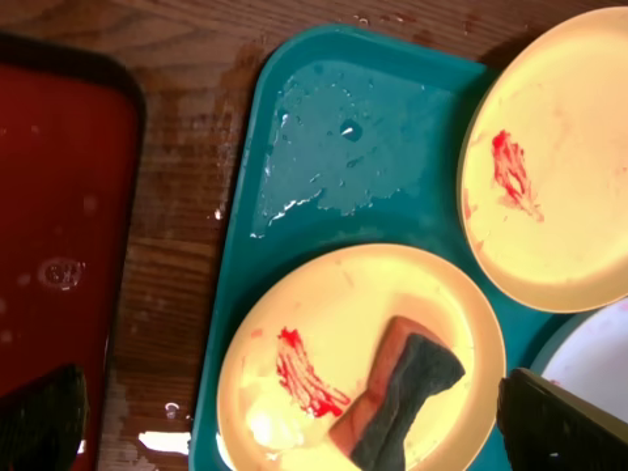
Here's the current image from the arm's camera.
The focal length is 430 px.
Would you say the mid-frame yellow plate at 366,283 is left or right of the gripper? Reply in plain English.

Pretty sure it's right.

In this camera frame, is the turquoise rectangular plastic tray at 366,100 above or below where the gripper is pointing, i.e. should it move up or down? Reply in plain English.

Up, toward the turquoise rectangular plastic tray at 366,100.

how much left or right till im lined up with the turquoise rectangular plastic tray at 366,100
Use centimetres. Reply in plain English.

Just about 4.3 centimetres right.

Estimate the left/right move needed to align the gripper with the wet black-rimmed red tray at 9,113. Use centimetres. Reply in plain English.

About 14.6 centimetres left, I think.

What's the z-distance of the turquoise rectangular plastic tray at 366,100 from the camera? Use centimetres. Reply in plain English.

25.3 centimetres, roughly.

how much further does the gripper need to advance to be level with the mid-frame yellow plate at 366,283
Use centimetres. Reply in plain English.

Close to 15.7 centimetres.

what is distance of the wet black-rimmed red tray at 9,113 to the camera
Use centimetres. Reply in plain English.

The wet black-rimmed red tray at 9,113 sits about 21.7 centimetres away.

